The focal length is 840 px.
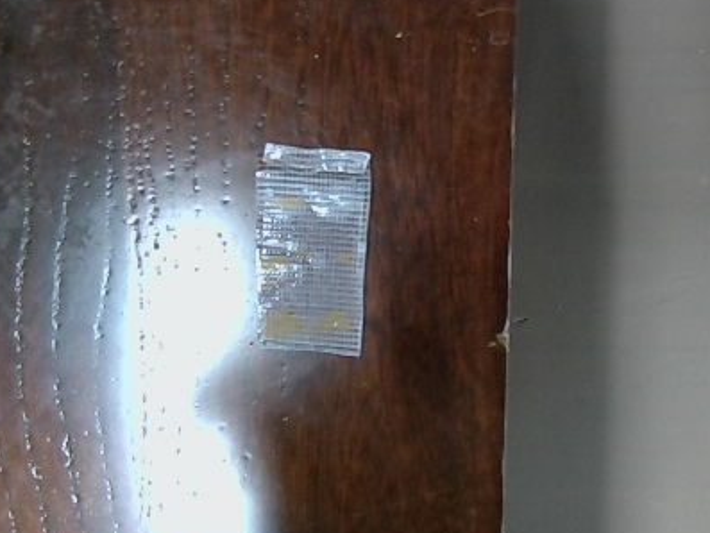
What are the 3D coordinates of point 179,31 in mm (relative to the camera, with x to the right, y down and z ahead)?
(-50, -67, 247)

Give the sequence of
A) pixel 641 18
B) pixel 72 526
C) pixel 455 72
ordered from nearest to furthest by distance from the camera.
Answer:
pixel 455 72
pixel 72 526
pixel 641 18

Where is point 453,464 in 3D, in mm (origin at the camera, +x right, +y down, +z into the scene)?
(30, 61, 254)

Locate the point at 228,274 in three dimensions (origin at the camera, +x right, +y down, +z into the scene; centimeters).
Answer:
(-3.8, 0.3, 25.5)

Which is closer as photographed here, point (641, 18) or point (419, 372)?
point (419, 372)

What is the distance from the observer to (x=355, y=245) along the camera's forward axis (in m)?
0.248

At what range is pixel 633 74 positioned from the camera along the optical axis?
429 millimetres

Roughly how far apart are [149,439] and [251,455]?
0.106 ft

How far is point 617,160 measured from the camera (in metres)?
0.437

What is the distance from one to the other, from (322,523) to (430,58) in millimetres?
145

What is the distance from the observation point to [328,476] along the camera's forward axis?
0.259 metres

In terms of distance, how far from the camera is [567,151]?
17.26 inches

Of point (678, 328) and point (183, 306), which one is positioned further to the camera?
point (678, 328)

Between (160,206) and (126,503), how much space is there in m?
0.095

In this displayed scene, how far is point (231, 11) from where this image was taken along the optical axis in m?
0.245

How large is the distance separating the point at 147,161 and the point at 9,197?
0.043 meters

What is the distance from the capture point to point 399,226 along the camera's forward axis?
247 mm

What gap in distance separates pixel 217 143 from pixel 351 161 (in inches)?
1.57

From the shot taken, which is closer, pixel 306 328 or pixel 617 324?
pixel 306 328

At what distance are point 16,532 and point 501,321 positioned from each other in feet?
0.550

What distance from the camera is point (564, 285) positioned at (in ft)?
1.475

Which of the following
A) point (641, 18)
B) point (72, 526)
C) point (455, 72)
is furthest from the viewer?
point (641, 18)

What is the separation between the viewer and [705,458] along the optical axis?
0.457 metres
